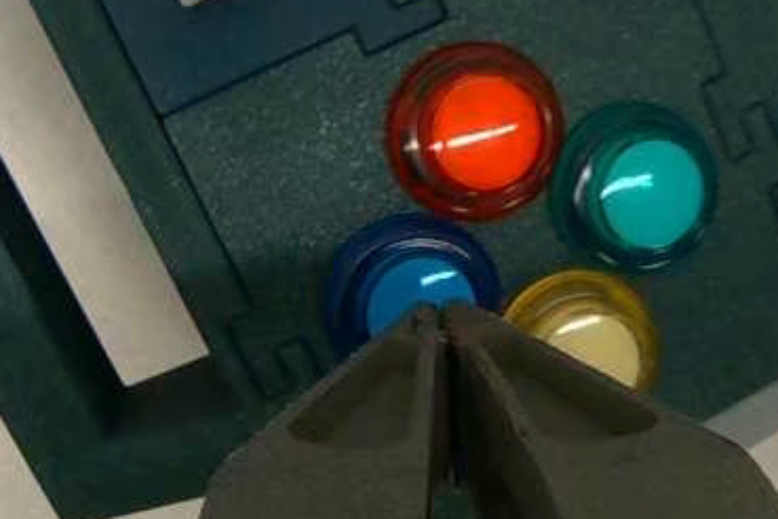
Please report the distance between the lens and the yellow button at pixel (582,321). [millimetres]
Estimated at 168 mm.

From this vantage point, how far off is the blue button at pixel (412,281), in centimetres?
Roughly 16.0 cm.

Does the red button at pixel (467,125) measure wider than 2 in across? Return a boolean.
False

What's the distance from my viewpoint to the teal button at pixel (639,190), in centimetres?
16.6 cm.

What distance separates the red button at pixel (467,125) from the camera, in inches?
Roughly 6.3 in.

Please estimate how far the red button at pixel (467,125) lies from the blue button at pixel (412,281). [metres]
Around 0.029 m, point to point.

